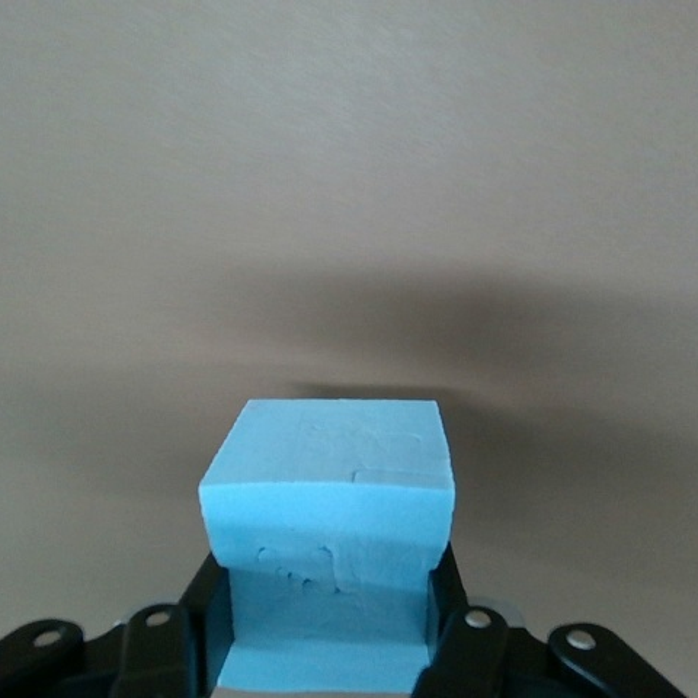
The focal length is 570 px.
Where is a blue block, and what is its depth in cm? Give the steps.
Pixel: (326, 495)
Edge pixels: (211, 546), (445, 546)
Apparent size = 445 − 211 = 234 px
True size ≈ 5.7 cm
Distance from the camera = focal length × true size / apparent size = 570 × 5.7 / 234 = 13.9 cm
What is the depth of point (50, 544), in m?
0.276
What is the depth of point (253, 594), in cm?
14.0
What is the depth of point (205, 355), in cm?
23.9
